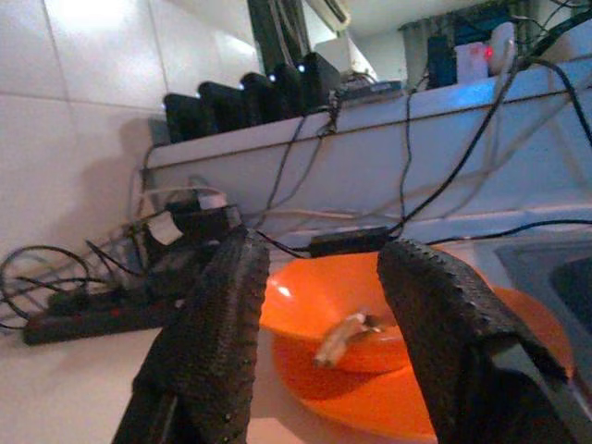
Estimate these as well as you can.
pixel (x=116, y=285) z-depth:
49 cm
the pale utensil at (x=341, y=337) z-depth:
26 cm
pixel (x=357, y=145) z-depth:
60 cm
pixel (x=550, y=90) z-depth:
49 cm
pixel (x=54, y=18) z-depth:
63 cm
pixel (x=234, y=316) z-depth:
7 cm
